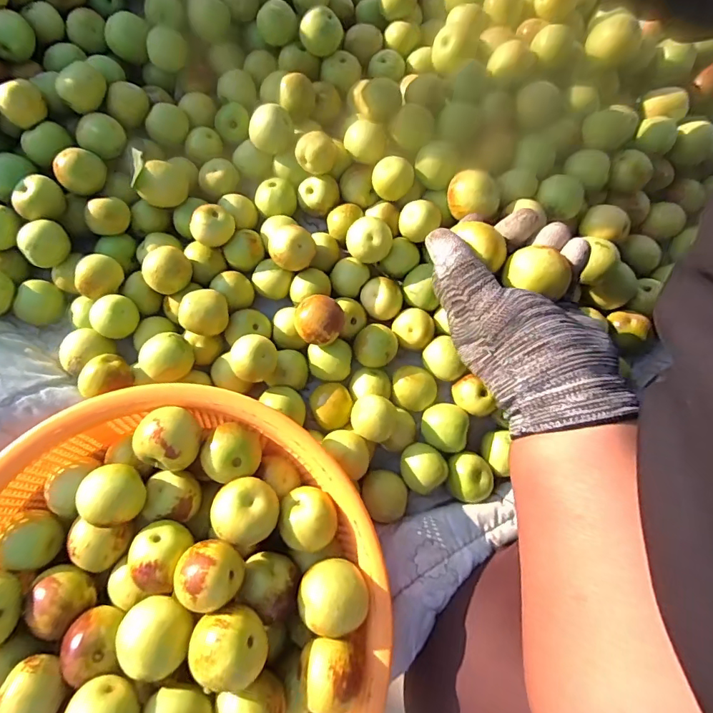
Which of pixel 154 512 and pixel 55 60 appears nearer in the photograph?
pixel 154 512

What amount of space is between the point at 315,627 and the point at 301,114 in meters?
0.39

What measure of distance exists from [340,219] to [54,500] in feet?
0.96

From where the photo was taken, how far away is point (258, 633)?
256 mm

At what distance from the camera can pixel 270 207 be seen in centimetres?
37.9

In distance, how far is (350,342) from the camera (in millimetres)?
378

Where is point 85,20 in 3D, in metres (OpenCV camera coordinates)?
(-0.239, -0.298, 0.363)

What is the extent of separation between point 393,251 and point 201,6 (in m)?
0.28

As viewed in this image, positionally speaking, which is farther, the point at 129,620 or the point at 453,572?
the point at 453,572

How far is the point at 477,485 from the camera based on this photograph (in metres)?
0.35

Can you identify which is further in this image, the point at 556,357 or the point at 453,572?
the point at 453,572

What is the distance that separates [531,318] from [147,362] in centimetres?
25.6

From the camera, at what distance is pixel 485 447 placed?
14.88 inches

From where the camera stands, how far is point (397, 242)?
1.269 feet

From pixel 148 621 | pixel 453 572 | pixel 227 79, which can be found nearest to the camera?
pixel 148 621

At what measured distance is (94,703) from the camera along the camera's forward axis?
0.23 m

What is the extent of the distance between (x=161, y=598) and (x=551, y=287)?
0.951 feet

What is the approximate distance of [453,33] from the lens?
0.39 meters

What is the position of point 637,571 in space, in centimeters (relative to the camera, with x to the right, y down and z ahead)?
(11.8, 8.9, 21.3)

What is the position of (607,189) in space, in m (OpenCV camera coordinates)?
(0.221, -0.150, 0.414)

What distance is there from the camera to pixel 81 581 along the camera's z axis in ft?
0.91

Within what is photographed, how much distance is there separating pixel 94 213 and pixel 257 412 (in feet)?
0.69

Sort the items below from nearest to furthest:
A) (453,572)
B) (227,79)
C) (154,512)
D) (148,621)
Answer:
(148,621) < (154,512) < (453,572) < (227,79)
